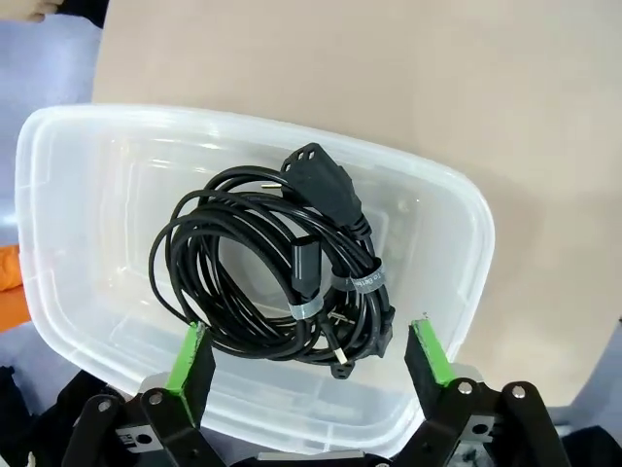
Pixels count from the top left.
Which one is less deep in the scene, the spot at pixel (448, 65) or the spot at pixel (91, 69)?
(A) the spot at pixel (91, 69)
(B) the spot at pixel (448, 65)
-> (B) the spot at pixel (448, 65)
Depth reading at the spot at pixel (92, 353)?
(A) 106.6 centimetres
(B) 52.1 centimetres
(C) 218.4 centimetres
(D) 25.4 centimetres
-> (D) 25.4 centimetres
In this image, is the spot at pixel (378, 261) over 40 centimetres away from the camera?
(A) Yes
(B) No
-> (B) No
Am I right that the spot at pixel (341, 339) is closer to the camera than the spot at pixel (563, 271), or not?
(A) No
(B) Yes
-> (B) Yes
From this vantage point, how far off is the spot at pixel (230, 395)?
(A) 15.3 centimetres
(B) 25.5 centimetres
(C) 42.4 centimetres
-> (B) 25.5 centimetres
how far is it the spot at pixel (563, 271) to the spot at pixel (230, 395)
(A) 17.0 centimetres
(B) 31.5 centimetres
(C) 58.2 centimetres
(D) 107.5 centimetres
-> (B) 31.5 centimetres
